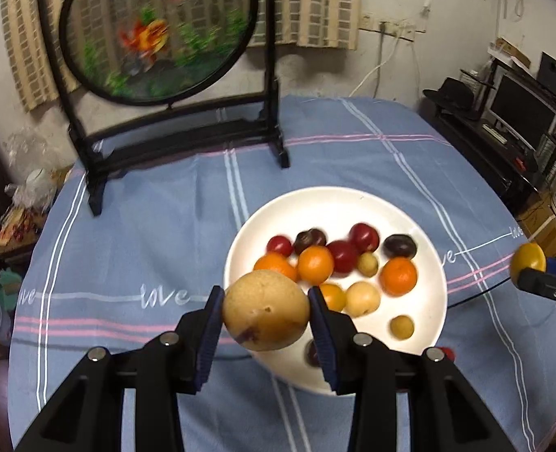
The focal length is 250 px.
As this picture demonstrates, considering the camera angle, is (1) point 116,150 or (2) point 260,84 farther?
(2) point 260,84

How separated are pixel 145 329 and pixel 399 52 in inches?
54.15

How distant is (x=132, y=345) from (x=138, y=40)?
1.298 ft

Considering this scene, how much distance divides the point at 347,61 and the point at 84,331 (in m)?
1.245

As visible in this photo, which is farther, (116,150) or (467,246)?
(116,150)

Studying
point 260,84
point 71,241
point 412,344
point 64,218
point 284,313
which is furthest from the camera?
point 260,84

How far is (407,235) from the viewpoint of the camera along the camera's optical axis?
0.284 m

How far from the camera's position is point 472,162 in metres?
0.858

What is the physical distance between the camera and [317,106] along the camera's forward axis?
541 mm

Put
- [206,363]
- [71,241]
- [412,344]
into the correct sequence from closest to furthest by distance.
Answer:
1. [206,363]
2. [412,344]
3. [71,241]

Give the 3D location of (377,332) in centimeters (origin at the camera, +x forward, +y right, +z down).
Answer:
(23.7, 10.8, 11.4)

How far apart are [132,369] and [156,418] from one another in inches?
1.09

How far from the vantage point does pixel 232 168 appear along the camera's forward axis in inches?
16.25

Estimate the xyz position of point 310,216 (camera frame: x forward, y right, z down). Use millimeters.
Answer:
(326, 43, -13)

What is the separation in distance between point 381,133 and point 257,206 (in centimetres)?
32.5

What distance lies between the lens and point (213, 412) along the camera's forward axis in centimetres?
18.3

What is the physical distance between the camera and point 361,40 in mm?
839

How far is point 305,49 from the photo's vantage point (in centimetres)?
85.9

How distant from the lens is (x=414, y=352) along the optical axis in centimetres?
20.5

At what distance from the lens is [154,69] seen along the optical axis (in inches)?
11.20

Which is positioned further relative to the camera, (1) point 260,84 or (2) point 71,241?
(1) point 260,84

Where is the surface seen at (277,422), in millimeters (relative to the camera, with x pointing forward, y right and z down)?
(183, 2, 185)

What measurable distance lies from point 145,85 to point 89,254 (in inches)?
10.49
